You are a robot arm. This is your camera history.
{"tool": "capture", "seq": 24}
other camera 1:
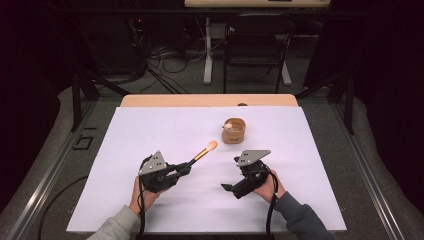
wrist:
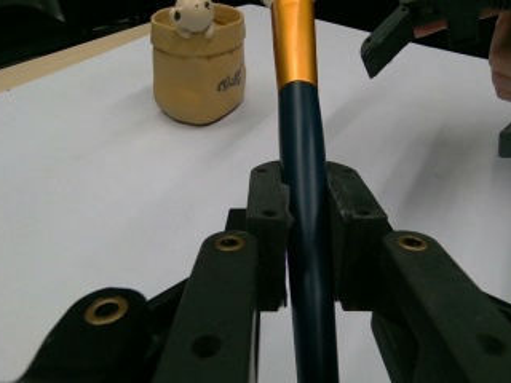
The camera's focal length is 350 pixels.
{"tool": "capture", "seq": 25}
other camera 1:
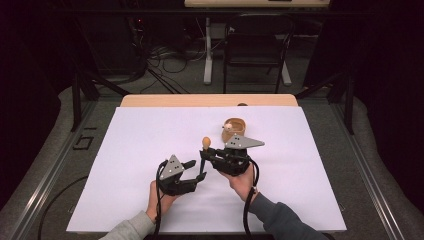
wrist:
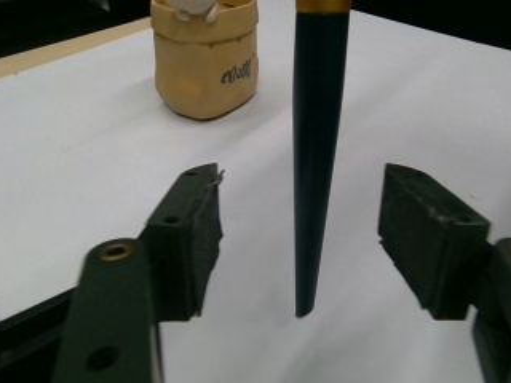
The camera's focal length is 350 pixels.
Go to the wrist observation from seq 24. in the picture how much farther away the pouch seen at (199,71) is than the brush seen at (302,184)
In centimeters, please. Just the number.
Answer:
17.9
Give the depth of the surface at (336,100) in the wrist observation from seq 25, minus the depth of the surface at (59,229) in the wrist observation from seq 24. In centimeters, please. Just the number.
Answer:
-14.2
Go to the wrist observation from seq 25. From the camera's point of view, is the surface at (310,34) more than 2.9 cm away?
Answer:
Yep.
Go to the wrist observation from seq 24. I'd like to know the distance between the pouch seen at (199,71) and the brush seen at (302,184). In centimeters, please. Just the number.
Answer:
20.9
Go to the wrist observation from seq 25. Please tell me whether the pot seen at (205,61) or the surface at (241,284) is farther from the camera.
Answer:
pot seen at (205,61)
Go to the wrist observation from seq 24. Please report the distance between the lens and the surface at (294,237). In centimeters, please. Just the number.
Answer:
9.0
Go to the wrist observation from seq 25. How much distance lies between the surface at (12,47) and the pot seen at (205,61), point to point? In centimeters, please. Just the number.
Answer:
96.5
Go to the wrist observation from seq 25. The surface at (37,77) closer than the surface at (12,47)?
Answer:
Yep.
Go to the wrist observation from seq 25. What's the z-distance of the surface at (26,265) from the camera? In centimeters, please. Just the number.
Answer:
18.2
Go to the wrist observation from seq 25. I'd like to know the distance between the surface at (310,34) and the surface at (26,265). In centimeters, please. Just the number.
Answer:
18.3
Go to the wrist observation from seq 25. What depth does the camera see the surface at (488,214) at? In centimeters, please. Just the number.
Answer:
20.2
